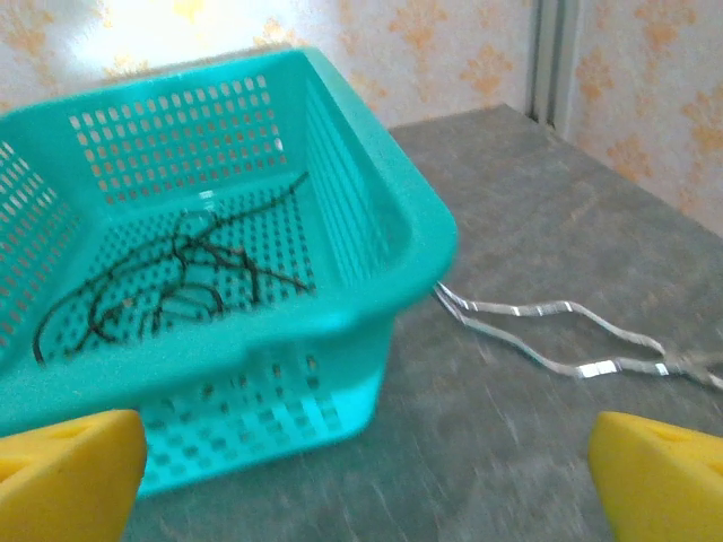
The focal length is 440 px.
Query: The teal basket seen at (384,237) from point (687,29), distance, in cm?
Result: Roughly 32.7 centimetres.
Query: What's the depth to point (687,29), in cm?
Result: Roughly 32.4 centimetres from the viewpoint.
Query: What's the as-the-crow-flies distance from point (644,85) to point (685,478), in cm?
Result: approx 40.6 centimetres
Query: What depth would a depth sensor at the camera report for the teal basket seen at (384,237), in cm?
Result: Roughly 16.0 centimetres.
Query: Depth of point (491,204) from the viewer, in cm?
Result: It's roughly 33.1 centimetres from the lens.
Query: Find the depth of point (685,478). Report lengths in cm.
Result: The depth is 6.7 centimetres.
